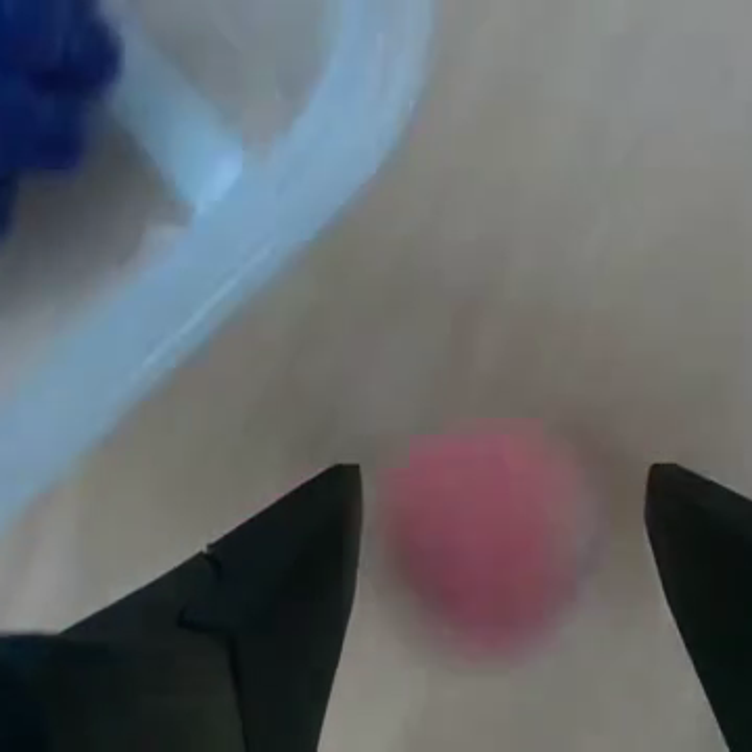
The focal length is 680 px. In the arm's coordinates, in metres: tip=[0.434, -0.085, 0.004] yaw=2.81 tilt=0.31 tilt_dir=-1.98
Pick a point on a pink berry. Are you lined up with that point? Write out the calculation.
Pink berry: at (485, 529)
Spot straight below the gripper: (503, 486)
Gap right in the picture ≈ -0.003 m
Gap up in the picture ≈ -0.009 m
Picture right, in the arm's axes = (cos(yaw), sin(yaw)) = (cos(2.81), sin(2.81)) = (-0.946, 0.326)
Picture up, in the arm's axes = (-sin(yaw), cos(yaw)) = (-0.326, -0.946)
Move = gap right × picture right + gap up × picture up = -0.003 × (-0.946, 0.326) + (-0.009) × (-0.326, -0.946) = (0.006, 0.008) m
Goal = tip + move = (0.434, -0.085) + (0.006, 0.008) = (0.440, -0.077) m
Length of the move = √(0.006² + 0.008²) = 0.010 m
Lined up (within 0.02 m)? 0.010 < 0.02, so yes
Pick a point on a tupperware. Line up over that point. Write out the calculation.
Tupperware: at (226, 283)
Spot straight below the gripper: (503, 486)
Gap right in the picture ≈ -0.049 m
Gap up in the picture ≈ 0.036 m
Picture right, in the arm's axes = (cos(yaw), sin(yaw)) = (cos(2.81), sin(2.81)) = (-0.946, 0.326)
Picture up, in the arm's axes = (-sin(yaw), cos(yaw)) = (-0.326, -0.946)
Move = gap right × picture right + gap up × picture up = -0.049 × (-0.946, 0.326) + 0.036 × (-0.326, -0.946) = (0.035, -0.050) m
Goal = tip + move = (0.434, -0.085) + (0.035, -0.050) = (0.469, -0.135) m
Length of the move = √(0.035² + (-0.050)²) = 0.061 m
Lined up before moving (within 0.02 m)? 0.061 ≥ 0.02, so no
